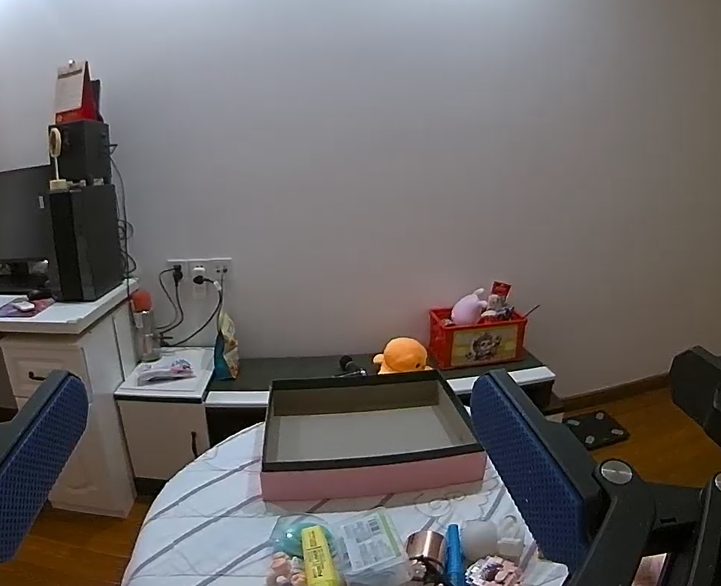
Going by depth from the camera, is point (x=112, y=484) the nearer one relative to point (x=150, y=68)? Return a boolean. true
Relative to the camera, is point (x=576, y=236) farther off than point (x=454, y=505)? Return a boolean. true
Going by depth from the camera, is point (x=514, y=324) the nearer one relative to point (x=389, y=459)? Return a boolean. false
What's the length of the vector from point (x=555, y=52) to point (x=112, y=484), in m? The segment joining point (x=555, y=52) and point (x=112, y=484) has a length of 2.29m.
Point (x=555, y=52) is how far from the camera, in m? Point (x=555, y=52) lies at roughly 1.61m from the camera.
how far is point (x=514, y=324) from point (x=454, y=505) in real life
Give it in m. Straight-line distance, point (x=454, y=505) to point (x=514, y=324): 1.19m.
